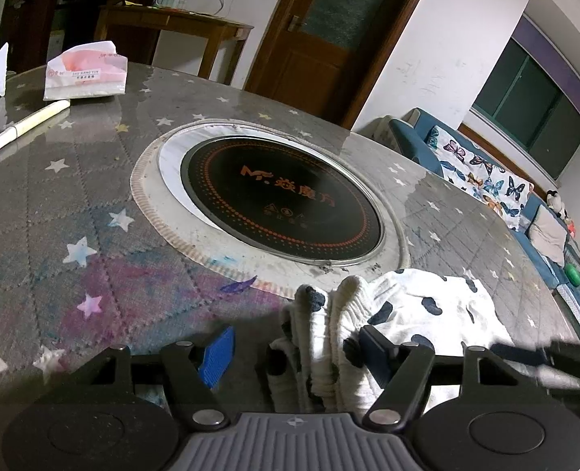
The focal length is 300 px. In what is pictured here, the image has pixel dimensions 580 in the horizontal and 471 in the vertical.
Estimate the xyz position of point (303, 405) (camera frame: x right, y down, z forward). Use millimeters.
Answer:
(6, 85, 135)

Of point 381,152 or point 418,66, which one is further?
point 418,66

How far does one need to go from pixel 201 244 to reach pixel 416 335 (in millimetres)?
160

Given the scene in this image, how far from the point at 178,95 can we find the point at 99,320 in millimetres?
419

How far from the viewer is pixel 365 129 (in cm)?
219.1

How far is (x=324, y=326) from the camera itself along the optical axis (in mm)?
143

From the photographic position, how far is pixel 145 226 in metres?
0.203

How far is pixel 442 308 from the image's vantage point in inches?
7.83

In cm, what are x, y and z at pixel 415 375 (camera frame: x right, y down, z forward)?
(3.7, 4.0, 7.5)

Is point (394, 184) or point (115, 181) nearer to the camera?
point (115, 181)

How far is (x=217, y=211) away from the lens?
0.832 ft

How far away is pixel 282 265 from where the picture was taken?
229 mm

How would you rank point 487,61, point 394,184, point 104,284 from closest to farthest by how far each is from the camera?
point 104,284 < point 394,184 < point 487,61

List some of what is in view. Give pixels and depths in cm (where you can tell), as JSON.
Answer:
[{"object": "grey star-patterned table", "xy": [72, 199], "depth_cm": 19.2}, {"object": "marker pen", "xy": [28, 124]}, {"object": "black round hob", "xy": [278, 199], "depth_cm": 30.4}, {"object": "tissue pack", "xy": [86, 76], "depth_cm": 28.2}]

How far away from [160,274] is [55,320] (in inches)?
2.96

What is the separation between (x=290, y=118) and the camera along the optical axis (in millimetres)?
525

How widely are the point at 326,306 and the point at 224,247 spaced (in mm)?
100

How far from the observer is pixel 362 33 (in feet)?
6.355
